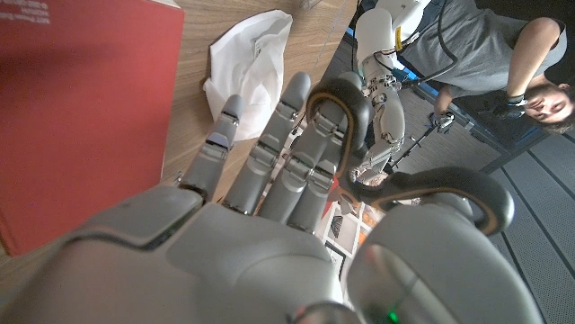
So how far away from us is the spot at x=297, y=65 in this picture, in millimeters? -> 668 mm.
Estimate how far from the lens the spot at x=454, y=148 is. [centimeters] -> 211.5 cm.
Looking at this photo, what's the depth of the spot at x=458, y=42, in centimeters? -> 118.8 cm.
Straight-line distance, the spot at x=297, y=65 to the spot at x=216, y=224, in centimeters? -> 68.9 cm.
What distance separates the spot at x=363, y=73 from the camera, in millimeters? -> 403 mm.
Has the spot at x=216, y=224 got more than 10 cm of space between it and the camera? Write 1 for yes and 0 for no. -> 0
